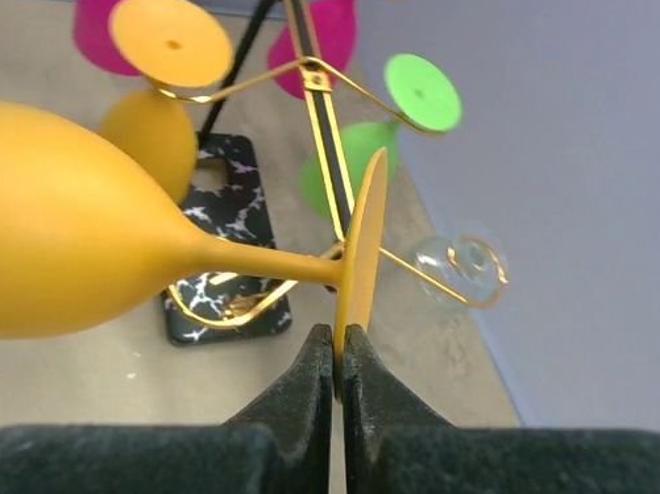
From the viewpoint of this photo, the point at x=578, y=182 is 62.0 cm away.
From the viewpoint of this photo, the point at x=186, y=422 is 51.5 cm away.
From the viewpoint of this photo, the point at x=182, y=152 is 41.5 cm away.
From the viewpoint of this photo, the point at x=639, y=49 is 54.7 cm away.
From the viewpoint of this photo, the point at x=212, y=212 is 61.0 cm away.
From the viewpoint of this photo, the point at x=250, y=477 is 3.5 cm away.
